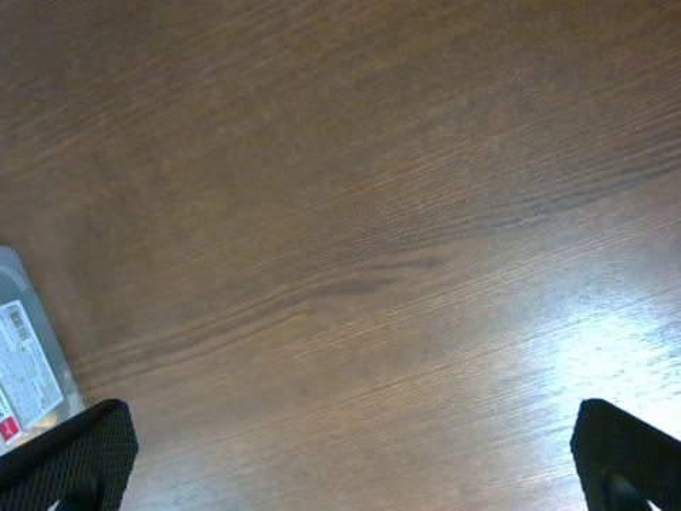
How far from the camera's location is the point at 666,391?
32.4 cm

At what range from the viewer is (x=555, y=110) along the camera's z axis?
0.29m

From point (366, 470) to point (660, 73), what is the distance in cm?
34.3

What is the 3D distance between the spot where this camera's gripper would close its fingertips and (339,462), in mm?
293

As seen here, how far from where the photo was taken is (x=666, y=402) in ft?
1.07

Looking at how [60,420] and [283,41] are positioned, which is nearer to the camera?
[283,41]

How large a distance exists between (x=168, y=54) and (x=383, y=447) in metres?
0.32

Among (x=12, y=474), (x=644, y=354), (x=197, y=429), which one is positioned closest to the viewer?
(x=12, y=474)

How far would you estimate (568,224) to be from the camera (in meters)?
0.31

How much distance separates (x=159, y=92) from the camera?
314 millimetres

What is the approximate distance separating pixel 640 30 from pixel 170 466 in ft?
1.50

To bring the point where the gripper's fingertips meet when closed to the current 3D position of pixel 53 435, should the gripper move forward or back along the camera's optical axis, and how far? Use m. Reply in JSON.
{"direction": "back", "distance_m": 0.020}

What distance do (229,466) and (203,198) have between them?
21.4 cm

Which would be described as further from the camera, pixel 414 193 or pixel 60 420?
pixel 60 420

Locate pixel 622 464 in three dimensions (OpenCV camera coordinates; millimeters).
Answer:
(48, 36, 77)

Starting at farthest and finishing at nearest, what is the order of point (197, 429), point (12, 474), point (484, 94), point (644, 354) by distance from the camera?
point (197, 429) > point (644, 354) > point (484, 94) > point (12, 474)

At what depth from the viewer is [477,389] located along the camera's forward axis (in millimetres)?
336

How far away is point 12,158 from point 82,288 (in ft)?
0.35

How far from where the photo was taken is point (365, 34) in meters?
0.29

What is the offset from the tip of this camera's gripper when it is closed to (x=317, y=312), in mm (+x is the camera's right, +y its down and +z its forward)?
(-18, 7, 241)

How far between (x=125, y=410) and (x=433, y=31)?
0.28 metres

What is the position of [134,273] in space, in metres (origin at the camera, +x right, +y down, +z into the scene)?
(-0.153, 0.013, 0.343)

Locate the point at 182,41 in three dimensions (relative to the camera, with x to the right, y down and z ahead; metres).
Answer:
(-0.105, -0.142, 0.306)

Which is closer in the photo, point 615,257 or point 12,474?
point 12,474

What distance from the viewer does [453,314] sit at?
1.070ft

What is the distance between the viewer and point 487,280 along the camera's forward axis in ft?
1.05

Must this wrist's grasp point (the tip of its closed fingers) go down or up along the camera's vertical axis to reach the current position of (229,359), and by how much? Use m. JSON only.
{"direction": "down", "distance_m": 0.044}
